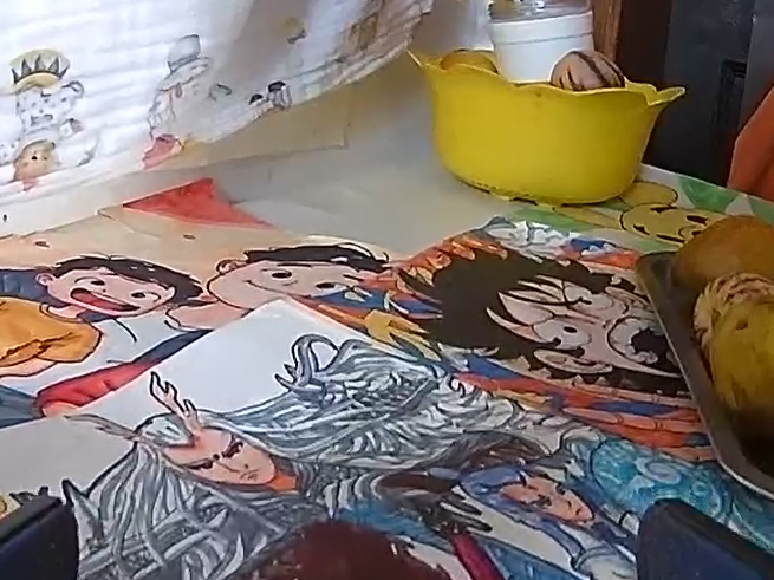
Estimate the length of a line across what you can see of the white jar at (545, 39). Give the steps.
Physical size ≈ 7.8 cm
Edges: (491, 42), (593, 37)
Size in pixels = √((593 - 491)² + (42 - 37)²) = 102 px
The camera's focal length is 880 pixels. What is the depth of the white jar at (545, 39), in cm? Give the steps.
Depth = focal length · physical size / size in pixels = 880 · 7.8 / 102 = 67.3 cm
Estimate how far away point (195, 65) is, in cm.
47.2
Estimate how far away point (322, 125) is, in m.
0.660
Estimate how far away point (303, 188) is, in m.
0.650
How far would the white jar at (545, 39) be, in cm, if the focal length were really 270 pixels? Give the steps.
Depth = focal length · physical size / size in pixels = 270 · 7.8 / 102 = 20.6 cm
